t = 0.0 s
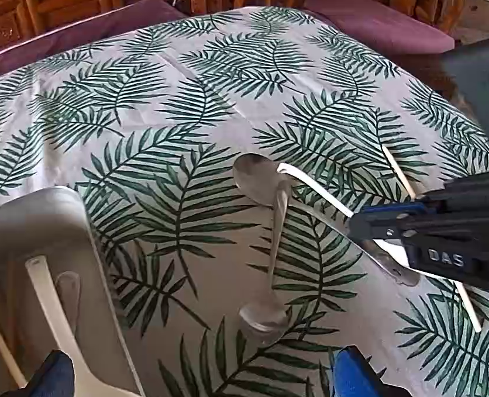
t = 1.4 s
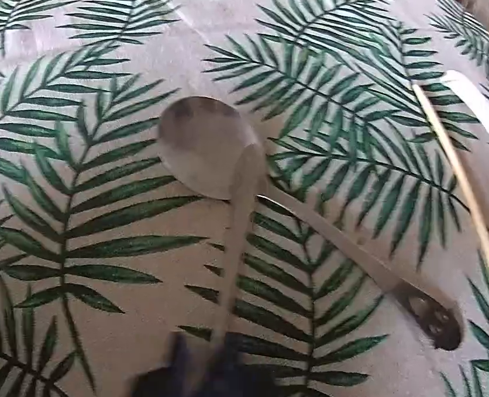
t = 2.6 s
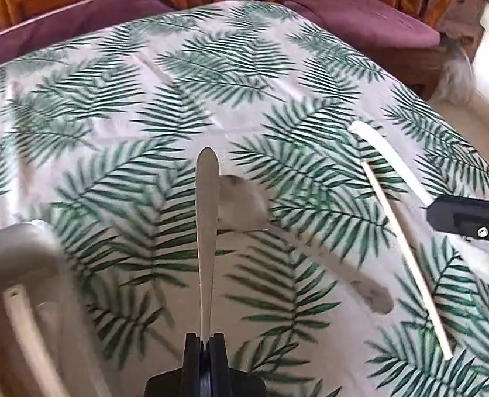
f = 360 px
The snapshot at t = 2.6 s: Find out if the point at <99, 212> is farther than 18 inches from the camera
no
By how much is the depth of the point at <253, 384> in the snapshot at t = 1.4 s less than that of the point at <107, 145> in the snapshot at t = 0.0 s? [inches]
9.0 inches
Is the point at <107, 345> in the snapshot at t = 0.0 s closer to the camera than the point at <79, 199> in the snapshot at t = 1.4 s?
no
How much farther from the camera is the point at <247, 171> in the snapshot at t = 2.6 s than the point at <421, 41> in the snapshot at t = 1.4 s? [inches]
3.2 inches
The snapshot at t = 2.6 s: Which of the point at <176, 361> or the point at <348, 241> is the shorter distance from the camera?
the point at <176, 361>
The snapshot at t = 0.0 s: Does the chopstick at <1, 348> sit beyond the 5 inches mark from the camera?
yes
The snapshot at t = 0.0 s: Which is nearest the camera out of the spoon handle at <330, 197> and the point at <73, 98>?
the spoon handle at <330, 197>
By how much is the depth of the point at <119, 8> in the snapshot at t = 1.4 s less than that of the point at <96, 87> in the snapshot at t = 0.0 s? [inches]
7.7 inches
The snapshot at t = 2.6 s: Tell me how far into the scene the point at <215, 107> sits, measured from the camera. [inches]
14.6 inches
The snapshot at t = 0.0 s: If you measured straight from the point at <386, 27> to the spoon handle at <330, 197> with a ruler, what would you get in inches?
34.2 inches
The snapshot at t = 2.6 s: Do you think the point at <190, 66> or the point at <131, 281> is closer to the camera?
the point at <131, 281>
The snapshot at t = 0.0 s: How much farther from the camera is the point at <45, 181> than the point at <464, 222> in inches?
5.2 inches
